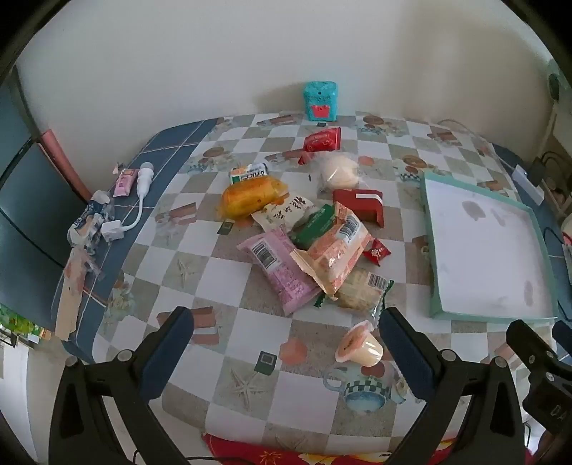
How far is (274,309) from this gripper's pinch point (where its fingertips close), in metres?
0.127

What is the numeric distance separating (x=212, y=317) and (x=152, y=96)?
73.6cm

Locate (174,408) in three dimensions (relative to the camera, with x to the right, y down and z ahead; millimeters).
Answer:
(-136, 199, 189)

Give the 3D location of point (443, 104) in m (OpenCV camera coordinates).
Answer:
(0.420, -0.376, 0.377)

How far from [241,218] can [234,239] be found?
0.113 ft

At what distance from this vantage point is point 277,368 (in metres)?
0.212

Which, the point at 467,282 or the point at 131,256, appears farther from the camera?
the point at 131,256

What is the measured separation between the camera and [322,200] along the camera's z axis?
1.081 feet

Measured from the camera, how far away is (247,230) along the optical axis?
32.0 centimetres

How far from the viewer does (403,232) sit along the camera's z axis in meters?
0.280

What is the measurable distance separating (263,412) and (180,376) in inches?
4.37

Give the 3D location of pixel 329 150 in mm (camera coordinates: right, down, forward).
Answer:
(75, -161, 339)

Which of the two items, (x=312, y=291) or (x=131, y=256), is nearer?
(x=312, y=291)

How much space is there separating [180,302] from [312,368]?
19.1cm

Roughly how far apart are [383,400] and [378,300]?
0.112 metres

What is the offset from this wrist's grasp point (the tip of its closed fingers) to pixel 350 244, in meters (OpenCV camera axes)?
(0.067, -0.036, 0.089)

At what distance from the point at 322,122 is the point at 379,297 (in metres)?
0.437

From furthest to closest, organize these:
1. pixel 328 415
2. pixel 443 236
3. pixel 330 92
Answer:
pixel 330 92
pixel 443 236
pixel 328 415

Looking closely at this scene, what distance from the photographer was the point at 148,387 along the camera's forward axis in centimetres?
5.4

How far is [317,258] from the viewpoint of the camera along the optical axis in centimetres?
21.0

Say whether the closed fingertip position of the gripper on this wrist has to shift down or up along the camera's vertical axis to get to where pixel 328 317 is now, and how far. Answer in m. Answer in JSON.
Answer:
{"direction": "down", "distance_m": 0.046}

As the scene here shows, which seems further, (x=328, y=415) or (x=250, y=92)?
(x=250, y=92)

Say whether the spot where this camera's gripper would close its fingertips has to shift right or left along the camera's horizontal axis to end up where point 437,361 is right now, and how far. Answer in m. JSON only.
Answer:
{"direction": "right", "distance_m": 0.056}

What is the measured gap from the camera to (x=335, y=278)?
0.693ft

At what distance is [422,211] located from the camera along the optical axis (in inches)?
11.55

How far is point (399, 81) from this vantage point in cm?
37.6

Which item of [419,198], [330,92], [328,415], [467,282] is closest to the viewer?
[328,415]
